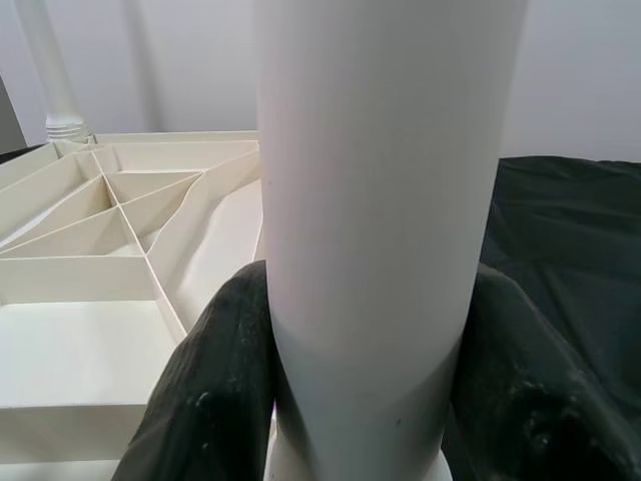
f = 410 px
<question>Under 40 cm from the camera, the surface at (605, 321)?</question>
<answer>Yes.</answer>
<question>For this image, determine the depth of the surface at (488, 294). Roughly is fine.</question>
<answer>7 cm.</answer>
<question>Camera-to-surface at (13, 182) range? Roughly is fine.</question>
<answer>41 cm.</answer>
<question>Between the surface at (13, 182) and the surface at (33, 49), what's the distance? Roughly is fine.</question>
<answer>14 cm.</answer>
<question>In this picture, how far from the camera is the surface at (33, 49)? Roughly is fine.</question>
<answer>42 cm.</answer>
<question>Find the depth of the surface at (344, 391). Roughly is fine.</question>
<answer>6 cm.</answer>
